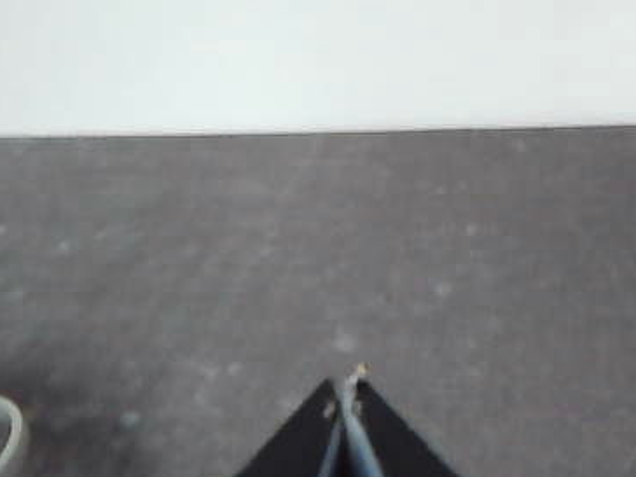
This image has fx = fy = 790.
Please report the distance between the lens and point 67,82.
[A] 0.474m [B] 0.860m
B
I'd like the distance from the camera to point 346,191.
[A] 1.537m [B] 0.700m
B
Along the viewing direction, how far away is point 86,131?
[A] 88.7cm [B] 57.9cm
A
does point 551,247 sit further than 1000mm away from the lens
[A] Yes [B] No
B
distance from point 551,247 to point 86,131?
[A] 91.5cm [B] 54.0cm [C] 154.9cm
B
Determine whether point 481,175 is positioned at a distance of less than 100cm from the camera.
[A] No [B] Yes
B
